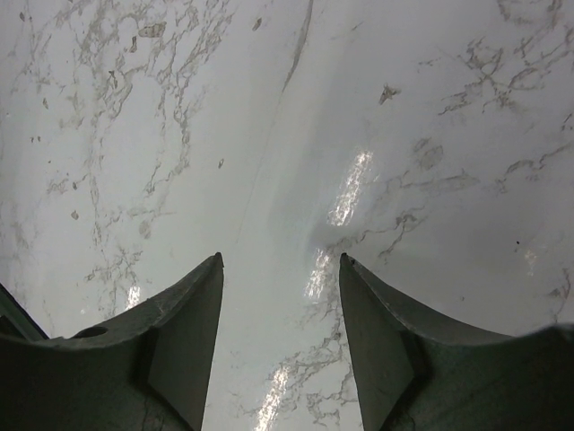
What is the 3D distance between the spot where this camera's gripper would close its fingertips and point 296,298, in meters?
0.049

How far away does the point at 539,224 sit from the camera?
132mm

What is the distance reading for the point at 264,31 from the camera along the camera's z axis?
186mm

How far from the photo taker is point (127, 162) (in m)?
0.255

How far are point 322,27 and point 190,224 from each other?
5.42 inches

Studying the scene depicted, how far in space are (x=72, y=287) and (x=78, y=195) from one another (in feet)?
0.281

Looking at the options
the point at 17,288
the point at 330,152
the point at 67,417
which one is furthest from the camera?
the point at 17,288

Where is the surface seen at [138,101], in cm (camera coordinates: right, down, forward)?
(-10.2, -8.0, 24.3)

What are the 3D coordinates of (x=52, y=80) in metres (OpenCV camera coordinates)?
(-0.201, -0.117, 0.299)

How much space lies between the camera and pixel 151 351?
0.229 feet

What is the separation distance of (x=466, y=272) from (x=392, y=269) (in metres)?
0.031

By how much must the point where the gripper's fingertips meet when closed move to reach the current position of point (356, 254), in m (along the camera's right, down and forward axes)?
(0.036, -0.002, 0.022)

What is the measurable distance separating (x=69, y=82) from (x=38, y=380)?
31.2 cm

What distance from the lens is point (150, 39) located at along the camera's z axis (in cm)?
23.2

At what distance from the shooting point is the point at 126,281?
268 mm

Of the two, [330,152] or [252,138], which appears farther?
[252,138]

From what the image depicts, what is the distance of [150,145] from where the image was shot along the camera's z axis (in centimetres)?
24.1

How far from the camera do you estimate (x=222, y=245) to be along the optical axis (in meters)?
0.214

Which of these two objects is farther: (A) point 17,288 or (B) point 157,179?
(A) point 17,288

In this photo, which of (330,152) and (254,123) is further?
(254,123)

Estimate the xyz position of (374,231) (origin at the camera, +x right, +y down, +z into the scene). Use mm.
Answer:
(42, 7, 165)

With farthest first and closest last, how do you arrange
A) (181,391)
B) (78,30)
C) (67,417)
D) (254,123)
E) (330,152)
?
(78,30), (254,123), (330,152), (181,391), (67,417)

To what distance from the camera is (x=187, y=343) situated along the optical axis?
95mm

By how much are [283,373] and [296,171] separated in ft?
0.375

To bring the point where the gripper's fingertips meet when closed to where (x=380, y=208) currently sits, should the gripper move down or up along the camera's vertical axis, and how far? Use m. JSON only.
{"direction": "up", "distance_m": 0.024}

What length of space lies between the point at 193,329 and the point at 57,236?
0.282 m

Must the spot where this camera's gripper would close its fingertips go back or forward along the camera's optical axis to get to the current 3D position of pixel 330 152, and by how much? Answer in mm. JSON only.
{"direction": "forward", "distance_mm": 24}
